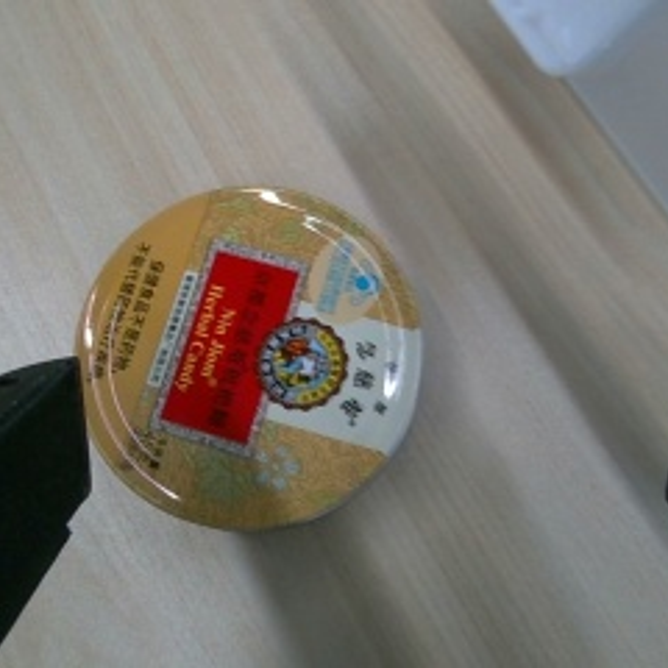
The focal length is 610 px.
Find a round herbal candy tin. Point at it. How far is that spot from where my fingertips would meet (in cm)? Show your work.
Where the fingertips would meet: at (364, 368), depth ≈ 11.2 cm
Round herbal candy tin: at (249, 340), depth ≈ 12.1 cm
Ahead = object depth − fingertip depth = 12.1 − 11.2 = 0.9 cm
Right of the fingertips ≈ -2.2 cm
Down from the fingertips ≈ -0.5 cm
Straight-line distance = √(ahead² + right² + down²) = √(0.9² + (-2.2)² + (-0.5)²) = 2.4 cm
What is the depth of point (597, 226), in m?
0.149
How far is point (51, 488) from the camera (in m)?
0.077
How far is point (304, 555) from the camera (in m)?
0.134
